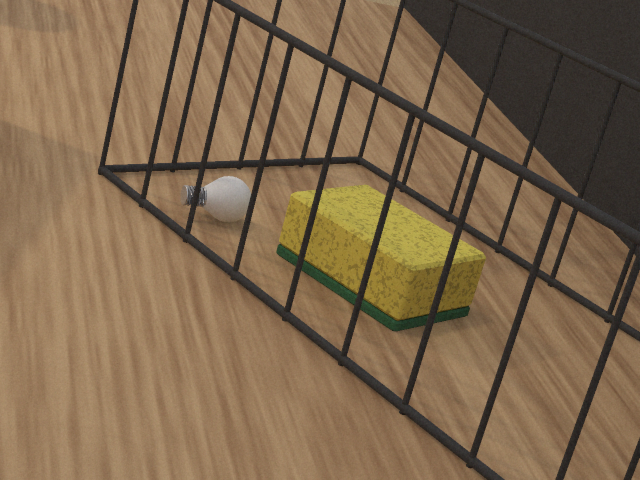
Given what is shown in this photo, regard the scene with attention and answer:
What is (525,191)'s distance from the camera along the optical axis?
1018 mm

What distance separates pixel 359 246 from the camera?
754 millimetres

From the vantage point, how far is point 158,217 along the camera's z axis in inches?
31.48

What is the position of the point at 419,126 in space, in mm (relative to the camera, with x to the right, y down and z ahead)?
(65, -74, 933)

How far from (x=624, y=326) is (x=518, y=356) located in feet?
0.310

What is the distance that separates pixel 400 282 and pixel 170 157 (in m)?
0.226

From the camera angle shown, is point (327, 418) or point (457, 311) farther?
point (457, 311)

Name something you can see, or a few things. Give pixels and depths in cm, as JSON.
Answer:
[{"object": "bulb", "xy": [221, 198], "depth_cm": 81.0}]

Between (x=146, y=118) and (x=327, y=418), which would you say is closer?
(x=327, y=418)

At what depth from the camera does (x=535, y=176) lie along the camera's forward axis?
23.35 inches

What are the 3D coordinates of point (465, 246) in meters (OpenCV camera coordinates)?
(0.079, 0.004, 0.776)

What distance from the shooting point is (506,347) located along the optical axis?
61.1 centimetres

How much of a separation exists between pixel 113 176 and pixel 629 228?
0.366m

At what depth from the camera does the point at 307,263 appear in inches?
30.88

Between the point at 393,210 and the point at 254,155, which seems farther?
the point at 254,155

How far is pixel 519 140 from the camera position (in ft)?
3.722

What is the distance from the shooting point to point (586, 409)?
1.908 feet

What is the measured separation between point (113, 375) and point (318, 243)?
0.180 metres
